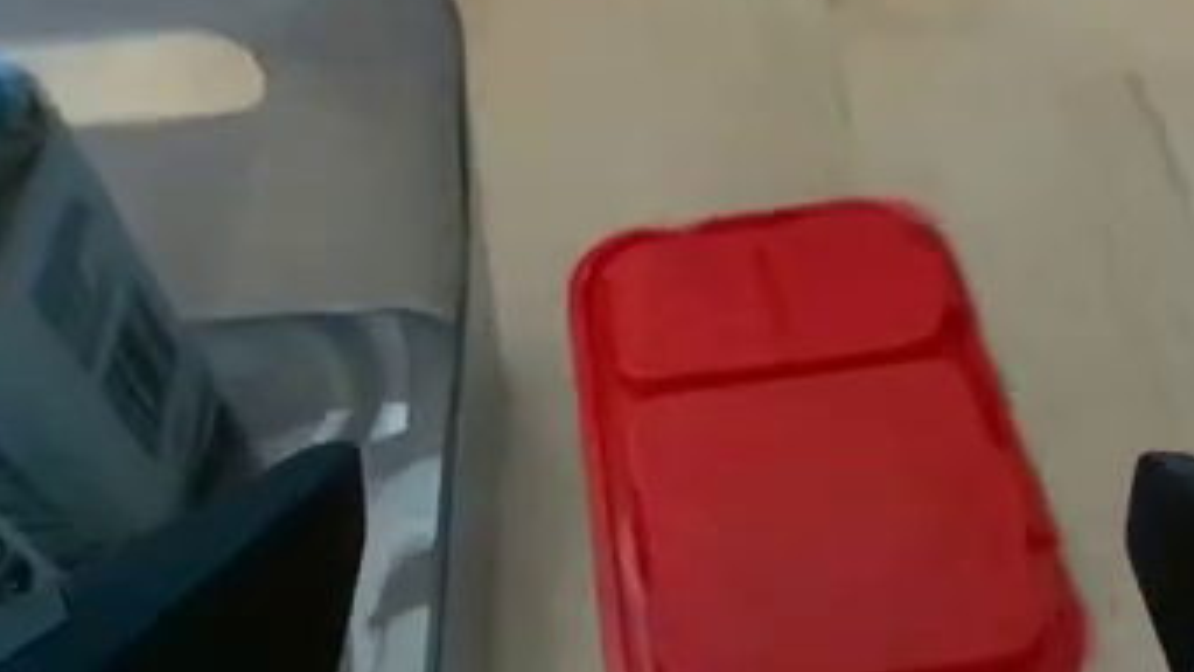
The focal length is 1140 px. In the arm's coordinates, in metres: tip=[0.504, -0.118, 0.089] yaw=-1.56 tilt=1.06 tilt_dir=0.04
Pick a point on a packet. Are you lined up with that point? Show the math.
Packet: at (817, 505)
Spot straight below the gripper: (720, 526)
Offset right in the picture ≈ 0.010 m
Offset up in the picture ≈ 0.002 m
Picture right, in the arm's axes = (cos(yaw), sin(yaw)) = (cos(-1.56), sin(-1.56)) = (0.011, -1.000)
Picture up, in the arm's axes = (-sin(yaw), cos(yaw)) = (1.000, 0.011)
Move = offset right × picture right + offset up × picture up = 0.010 × (0.011, -1.000) + 0.002 × (1.000, 0.011) = (0.002, -0.010) m
New position = tip + move = (0.504, -0.118) + (0.002, -0.010) = (0.506, -0.128) m
Distance to move = √(0.002² + (-0.010)²) = 0.010 m
Lined up (within 0.02 m)? 0.010 < 0.02, so yes
